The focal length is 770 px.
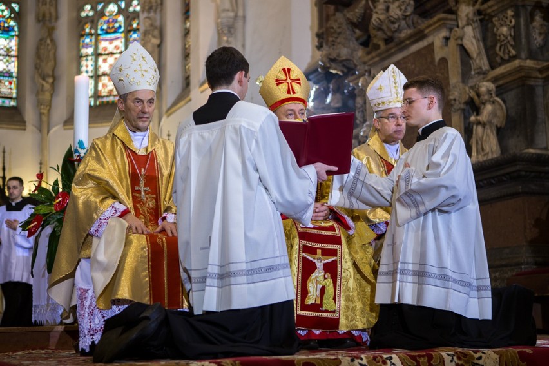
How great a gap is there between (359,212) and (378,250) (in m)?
0.30

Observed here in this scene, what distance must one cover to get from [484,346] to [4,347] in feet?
10.9

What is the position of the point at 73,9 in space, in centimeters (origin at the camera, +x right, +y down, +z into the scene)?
(-542, -467, 2083)

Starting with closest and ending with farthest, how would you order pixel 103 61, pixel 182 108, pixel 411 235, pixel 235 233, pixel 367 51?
pixel 235 233 → pixel 411 235 → pixel 367 51 → pixel 182 108 → pixel 103 61

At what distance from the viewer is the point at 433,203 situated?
4.25 meters

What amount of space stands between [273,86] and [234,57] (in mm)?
1152

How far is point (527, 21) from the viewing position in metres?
7.16

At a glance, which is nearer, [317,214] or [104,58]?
[317,214]

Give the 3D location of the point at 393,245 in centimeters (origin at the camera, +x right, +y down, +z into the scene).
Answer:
(69, 36, 447)

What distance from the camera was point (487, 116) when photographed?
7164 millimetres

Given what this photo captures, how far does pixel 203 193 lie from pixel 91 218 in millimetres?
890

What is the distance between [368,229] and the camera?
5.09 m

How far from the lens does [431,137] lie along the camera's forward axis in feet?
14.8

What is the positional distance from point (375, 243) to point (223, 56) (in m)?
1.93

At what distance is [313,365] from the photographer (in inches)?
135

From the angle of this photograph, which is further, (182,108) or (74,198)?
(182,108)

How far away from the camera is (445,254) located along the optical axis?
4305 millimetres

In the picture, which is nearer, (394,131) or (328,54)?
(394,131)

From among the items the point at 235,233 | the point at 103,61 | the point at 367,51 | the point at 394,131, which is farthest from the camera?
the point at 103,61

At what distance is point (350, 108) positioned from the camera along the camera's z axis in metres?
9.95

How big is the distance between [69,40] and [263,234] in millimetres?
18097

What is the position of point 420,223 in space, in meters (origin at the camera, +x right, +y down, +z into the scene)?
(0.83, 0.23, 4.39)

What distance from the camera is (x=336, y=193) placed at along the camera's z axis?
474cm
